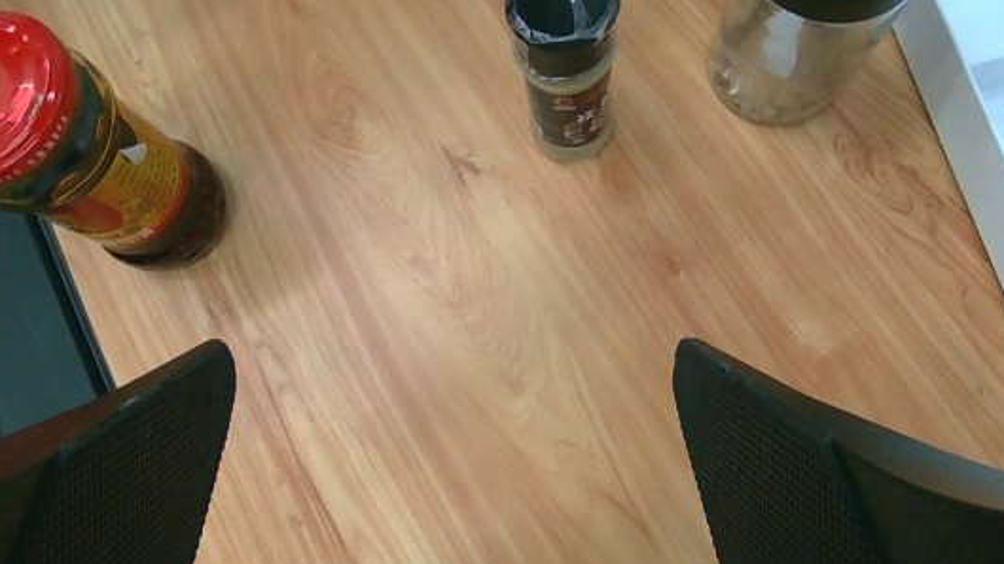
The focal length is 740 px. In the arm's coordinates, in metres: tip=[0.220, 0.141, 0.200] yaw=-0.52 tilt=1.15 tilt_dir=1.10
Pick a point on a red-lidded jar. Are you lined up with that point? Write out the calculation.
Red-lidded jar: at (6, 118)
Going straight down, the gripper lands at: (509, 430)
Gap right in the picture ≈ -0.160 m
Gap up in the picture ≈ 0.095 m
Picture right, in the arm's axes = (cos(yaw), sin(yaw)) = (cos(-0.52), sin(-0.52)) = (0.868, -0.497)
Picture up, in the arm's axes = (-sin(yaw), cos(yaw)) = (0.497, 0.868)
Move = gap right × picture right + gap up × picture up = -0.160 × (0.868, -0.497) + 0.095 × (0.497, 0.868) = (-0.092, 0.162) m
Target = tip + move = (0.220, 0.141) + (-0.092, 0.162) = (0.128, 0.303) m
Length of the move = √((-0.092)² + 0.162²) = 0.186 m
Lined up (within 0.02 m)? 0.186 ≥ 0.02, so no
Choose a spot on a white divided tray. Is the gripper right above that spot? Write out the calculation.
White divided tray: at (987, 23)
Going straight down, the gripper lands at: (509, 430)
Gap right in the picture ≈ 0.225 m
Gap up in the picture ≈ 0.180 m
Picture right, in the arm's axes = (cos(yaw), sin(yaw)) = (cos(-0.52), sin(-0.52)) = (0.868, -0.497)
Picture up, in the arm's axes = (-sin(yaw), cos(yaw)) = (0.497, 0.868)
Move = gap right × picture right + gap up × picture up = 0.225 × (0.868, -0.497) + 0.180 × (0.497, 0.868) = (0.285, 0.044) m
Target = tip + move = (0.220, 0.141) + (0.285, 0.044) = (0.505, 0.185) m
Length of the move = √(0.285² + 0.044²) = 0.288 m
Lined up (within 0.02 m)? 0.288 ≥ 0.02, so no
